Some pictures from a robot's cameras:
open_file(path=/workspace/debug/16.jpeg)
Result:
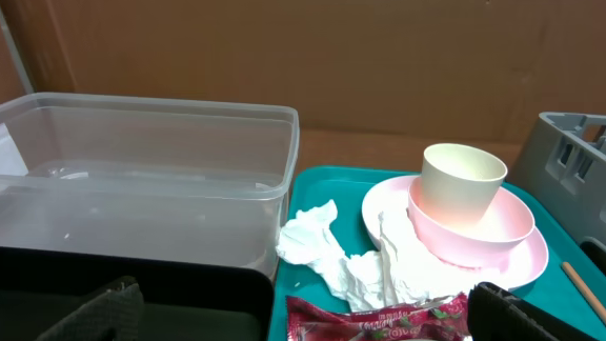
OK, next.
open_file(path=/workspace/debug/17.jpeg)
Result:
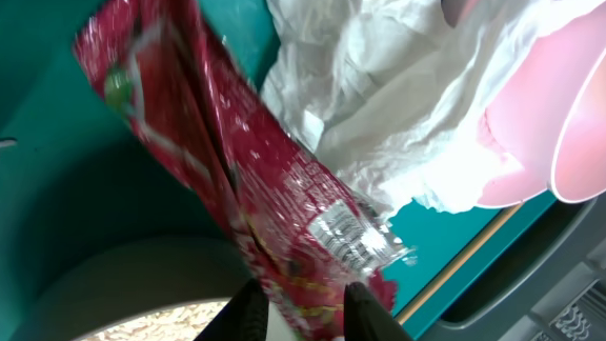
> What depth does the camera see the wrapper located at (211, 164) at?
3.2 inches from the camera.
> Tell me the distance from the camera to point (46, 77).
Roughly 3.7 inches.
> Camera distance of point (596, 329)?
Looks like 8.6 inches.
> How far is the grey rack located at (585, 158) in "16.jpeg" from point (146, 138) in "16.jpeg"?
It's about 19.8 inches.
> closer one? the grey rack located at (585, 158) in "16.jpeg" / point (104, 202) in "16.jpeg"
I'd say point (104, 202) in "16.jpeg".
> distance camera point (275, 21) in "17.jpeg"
I'd estimate 4.4 inches.
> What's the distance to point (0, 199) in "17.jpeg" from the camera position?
It's roughly 4.2 inches from the lens.
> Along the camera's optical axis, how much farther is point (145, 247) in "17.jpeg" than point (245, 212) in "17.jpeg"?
Just about 1.8 inches.
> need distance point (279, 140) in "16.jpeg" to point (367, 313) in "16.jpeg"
About 9.4 inches apart.
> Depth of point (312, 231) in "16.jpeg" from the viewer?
That's 12.5 inches.
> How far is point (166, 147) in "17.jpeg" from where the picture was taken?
3.5 inches from the camera.
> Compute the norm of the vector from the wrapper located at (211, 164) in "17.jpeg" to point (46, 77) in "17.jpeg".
Best guess: 2.2 inches.
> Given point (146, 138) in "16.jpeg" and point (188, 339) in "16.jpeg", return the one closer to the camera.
point (188, 339) in "16.jpeg"
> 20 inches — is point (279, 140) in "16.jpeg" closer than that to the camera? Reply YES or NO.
YES
